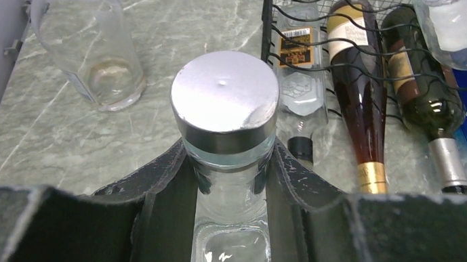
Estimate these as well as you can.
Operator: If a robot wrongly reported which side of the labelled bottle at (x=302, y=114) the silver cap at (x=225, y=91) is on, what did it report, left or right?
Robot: right
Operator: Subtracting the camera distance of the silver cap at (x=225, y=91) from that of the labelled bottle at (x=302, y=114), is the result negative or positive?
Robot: positive
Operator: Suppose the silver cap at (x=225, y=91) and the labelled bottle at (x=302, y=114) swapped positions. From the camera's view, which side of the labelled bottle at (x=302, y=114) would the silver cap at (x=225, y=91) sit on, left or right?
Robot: right
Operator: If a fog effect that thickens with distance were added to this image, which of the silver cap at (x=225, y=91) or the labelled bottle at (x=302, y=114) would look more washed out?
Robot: the labelled bottle
